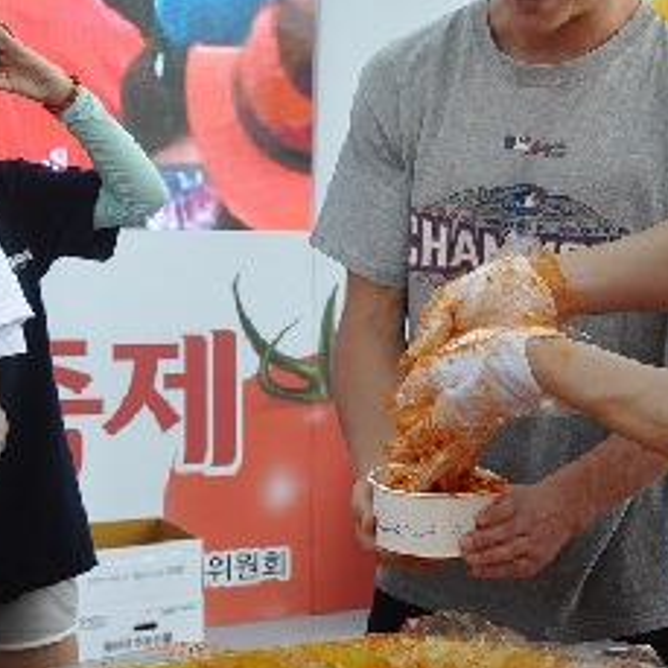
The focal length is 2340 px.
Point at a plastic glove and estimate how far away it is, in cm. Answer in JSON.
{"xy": [462, 406], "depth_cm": 184.9}
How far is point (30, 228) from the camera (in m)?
2.625
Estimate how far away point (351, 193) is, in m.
2.195
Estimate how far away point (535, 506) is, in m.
1.905
